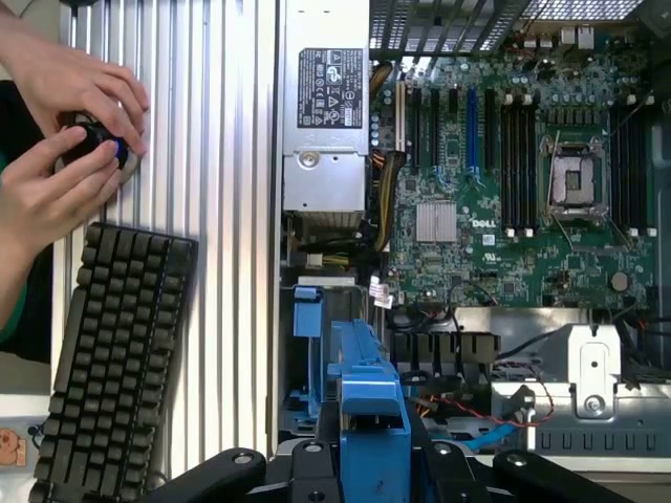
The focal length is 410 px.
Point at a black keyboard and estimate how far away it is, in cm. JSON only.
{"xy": [133, 278], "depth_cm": 44.5}
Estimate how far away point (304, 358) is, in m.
0.351
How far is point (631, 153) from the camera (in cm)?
45.4
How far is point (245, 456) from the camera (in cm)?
9.4
